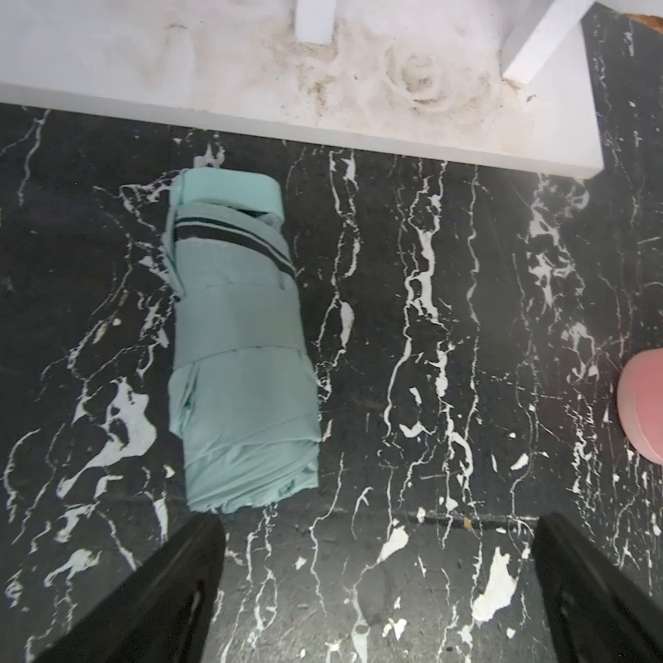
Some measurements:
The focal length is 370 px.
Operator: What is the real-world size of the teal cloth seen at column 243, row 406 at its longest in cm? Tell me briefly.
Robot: around 16.0 cm
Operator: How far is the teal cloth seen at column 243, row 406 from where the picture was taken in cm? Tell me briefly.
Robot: Roughly 15.8 cm from the viewpoint.
